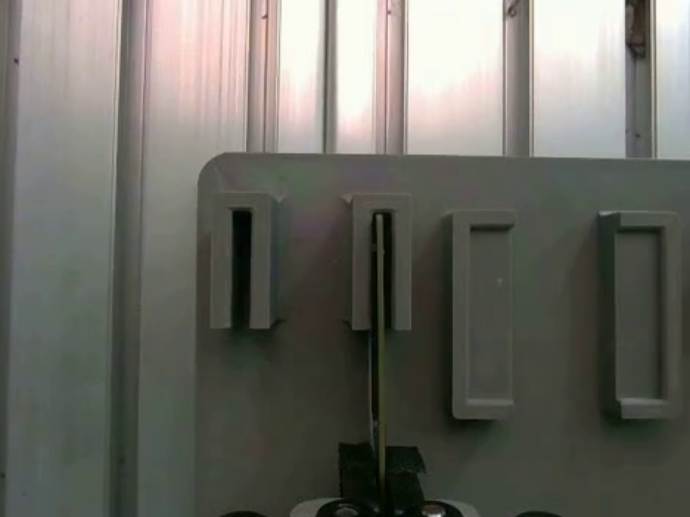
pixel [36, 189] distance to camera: 175 millimetres.
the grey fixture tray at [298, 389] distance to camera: 170 millimetres.
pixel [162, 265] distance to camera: 176 millimetres.
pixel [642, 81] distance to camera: 186 millimetres.
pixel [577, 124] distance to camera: 182 millimetres.
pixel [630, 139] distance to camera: 185 millimetres.
